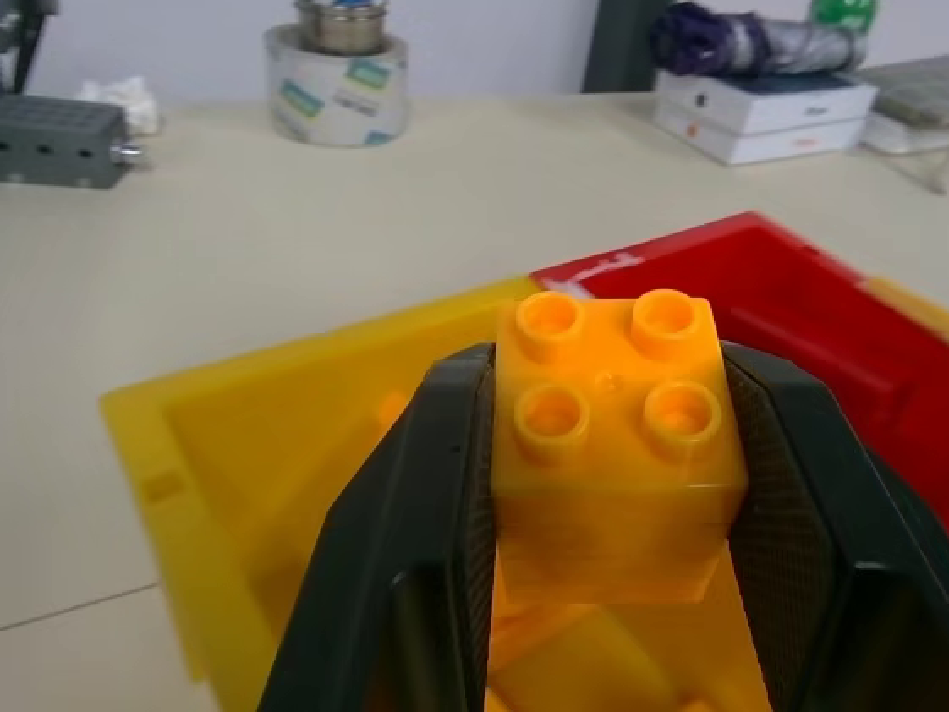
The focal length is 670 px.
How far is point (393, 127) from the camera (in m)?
0.46
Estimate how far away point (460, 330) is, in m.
0.19
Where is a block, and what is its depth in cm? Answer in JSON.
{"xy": [618, 459], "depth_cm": 7.9}
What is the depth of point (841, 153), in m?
0.60
